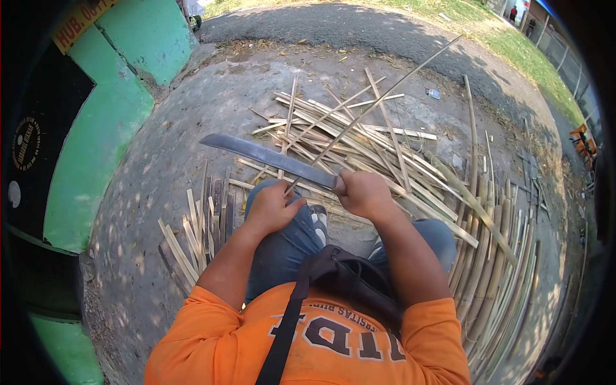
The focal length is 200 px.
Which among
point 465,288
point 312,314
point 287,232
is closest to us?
point 312,314

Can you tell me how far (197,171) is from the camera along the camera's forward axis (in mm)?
930

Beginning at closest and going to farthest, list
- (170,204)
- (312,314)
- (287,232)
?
1. (312,314)
2. (287,232)
3. (170,204)

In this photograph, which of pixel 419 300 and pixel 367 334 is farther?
pixel 419 300

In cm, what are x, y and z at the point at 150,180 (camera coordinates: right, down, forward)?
(-97.9, -9.5, 92.2)

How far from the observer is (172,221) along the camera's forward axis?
2.714 feet

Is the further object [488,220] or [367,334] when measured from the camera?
[488,220]

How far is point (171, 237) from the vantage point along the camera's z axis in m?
0.752

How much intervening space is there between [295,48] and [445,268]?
1.692 metres

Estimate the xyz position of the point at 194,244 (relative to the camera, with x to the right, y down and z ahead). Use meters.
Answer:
(-0.532, 0.224, 0.783)

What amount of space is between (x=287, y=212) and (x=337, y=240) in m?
0.464

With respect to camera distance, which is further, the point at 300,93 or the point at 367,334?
the point at 300,93

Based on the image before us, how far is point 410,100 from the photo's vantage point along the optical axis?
1.005m

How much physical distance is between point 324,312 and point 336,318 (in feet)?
0.076

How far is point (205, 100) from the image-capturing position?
3.728ft

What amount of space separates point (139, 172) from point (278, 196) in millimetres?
1207

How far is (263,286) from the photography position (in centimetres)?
43.3

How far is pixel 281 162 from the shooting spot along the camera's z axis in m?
0.373

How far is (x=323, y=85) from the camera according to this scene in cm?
109.7

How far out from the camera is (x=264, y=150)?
14.37 inches

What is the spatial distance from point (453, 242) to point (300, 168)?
1.293ft

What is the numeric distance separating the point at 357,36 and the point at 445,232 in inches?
62.33

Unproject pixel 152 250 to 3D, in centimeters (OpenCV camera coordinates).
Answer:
(-83.8, 29.1, 77.9)
